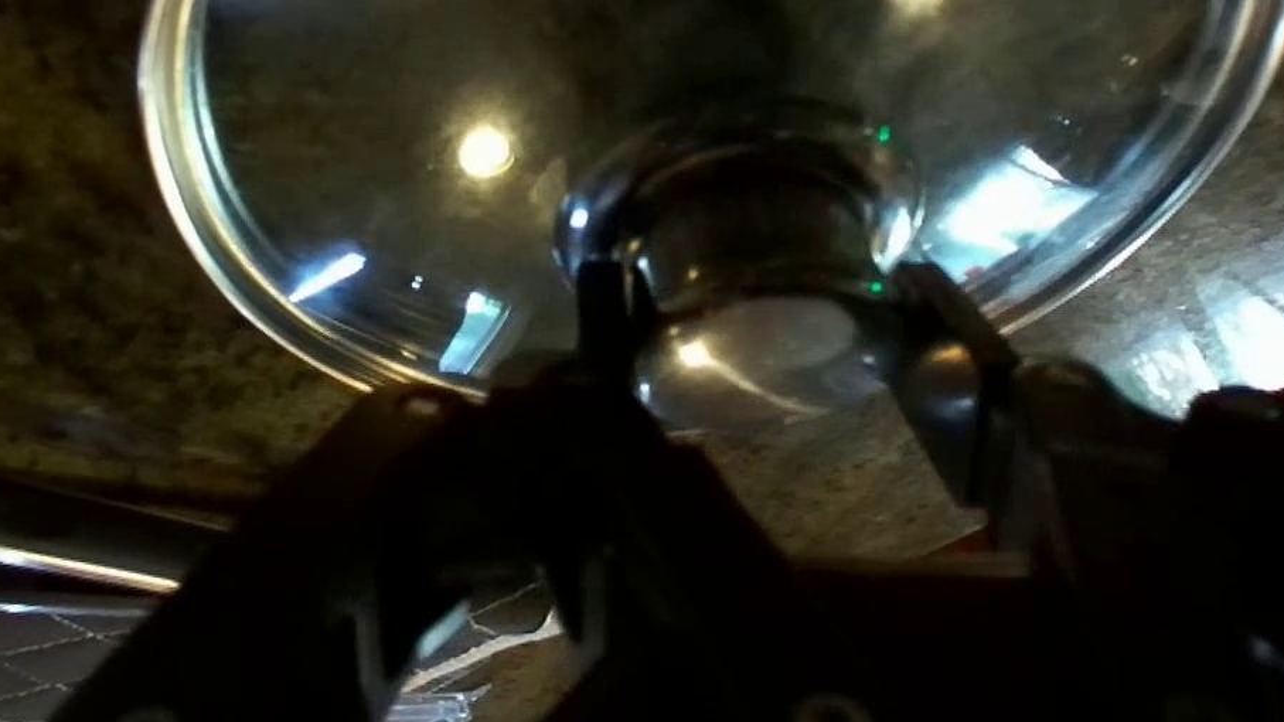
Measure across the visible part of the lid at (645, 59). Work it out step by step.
Actual size ~ 18.8 cm
Endpoints: (145, 59), (1276, 59)
Apparent size = 1276 - 145 = 1131 px
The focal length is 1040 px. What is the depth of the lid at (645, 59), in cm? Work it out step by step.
Distance = focal length * actual size / apparent size = 1040 * 18.8 / 1131 = 17.3 cm
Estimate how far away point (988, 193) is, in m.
0.217
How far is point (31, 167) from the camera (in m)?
0.192
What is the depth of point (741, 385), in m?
0.157
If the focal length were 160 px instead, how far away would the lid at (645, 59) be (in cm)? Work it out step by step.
Distance = focal length * actual size / apparent size = 160 * 18.8 / 1131 = 2.7 cm
